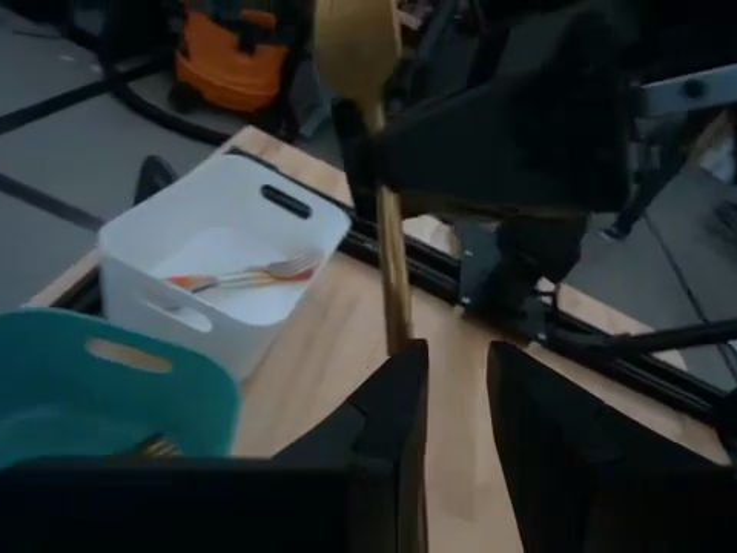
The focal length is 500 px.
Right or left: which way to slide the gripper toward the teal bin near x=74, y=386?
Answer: left
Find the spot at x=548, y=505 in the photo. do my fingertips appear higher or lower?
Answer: higher
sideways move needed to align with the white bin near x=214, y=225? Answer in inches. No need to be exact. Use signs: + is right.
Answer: -9
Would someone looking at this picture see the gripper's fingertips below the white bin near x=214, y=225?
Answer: yes
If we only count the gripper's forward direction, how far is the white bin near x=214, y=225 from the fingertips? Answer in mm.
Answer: 388
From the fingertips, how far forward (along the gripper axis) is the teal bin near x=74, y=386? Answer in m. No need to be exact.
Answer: 0.17
